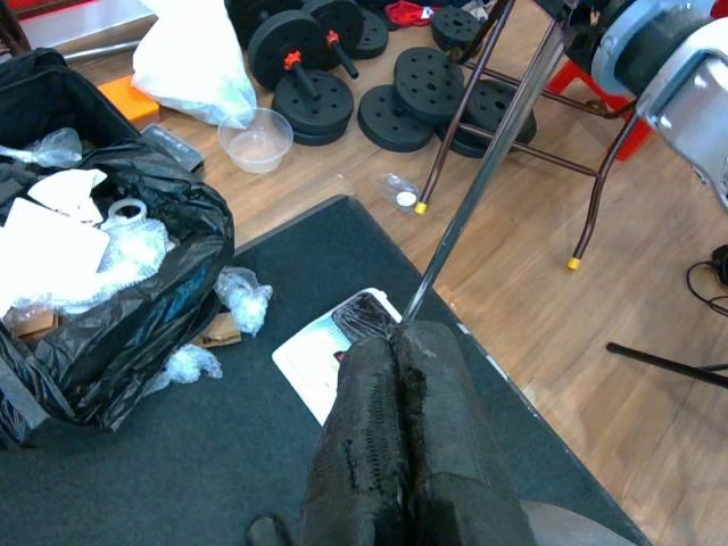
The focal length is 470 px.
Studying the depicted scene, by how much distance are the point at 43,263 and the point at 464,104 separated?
0.856m

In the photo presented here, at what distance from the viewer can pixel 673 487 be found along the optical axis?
0.942 m

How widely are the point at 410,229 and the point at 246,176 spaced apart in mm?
381

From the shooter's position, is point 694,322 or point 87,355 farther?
point 694,322

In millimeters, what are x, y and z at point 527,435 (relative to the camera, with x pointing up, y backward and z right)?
(-313, -893, 302)

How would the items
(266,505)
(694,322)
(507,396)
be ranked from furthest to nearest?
(694,322) → (507,396) → (266,505)

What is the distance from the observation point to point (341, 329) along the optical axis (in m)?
0.878

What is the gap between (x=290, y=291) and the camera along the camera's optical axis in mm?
914

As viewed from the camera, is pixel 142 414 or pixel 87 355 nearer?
pixel 87 355

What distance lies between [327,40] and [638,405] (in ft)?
3.576

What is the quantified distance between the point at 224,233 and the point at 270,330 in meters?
0.224

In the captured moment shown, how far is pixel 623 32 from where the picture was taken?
262mm

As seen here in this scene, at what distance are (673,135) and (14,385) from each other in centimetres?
72.0

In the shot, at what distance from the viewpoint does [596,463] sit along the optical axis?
928 mm

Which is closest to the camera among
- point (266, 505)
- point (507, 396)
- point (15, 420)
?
point (15, 420)

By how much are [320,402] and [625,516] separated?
628 mm

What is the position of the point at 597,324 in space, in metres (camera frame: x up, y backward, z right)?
(-0.119, -1.069, 0.525)

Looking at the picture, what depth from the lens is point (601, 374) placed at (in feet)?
3.333

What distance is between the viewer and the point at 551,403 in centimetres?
96.2

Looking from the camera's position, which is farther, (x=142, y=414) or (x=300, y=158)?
(x=300, y=158)

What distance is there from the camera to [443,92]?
1.160m

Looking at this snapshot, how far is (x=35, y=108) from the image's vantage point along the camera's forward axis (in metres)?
0.715

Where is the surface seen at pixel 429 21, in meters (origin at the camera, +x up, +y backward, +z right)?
(0.743, -1.353, 0.172)
